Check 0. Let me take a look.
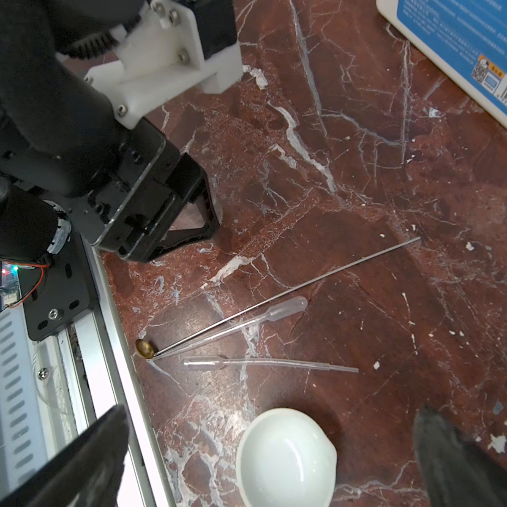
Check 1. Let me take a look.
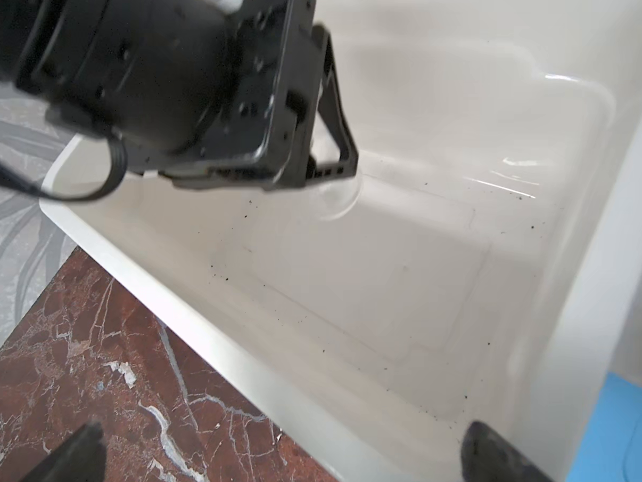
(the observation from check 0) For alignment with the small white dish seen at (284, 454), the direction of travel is right.
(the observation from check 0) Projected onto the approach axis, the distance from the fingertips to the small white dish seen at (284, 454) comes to 5.8 centimetres.
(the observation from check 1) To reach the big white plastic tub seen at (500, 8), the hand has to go right.
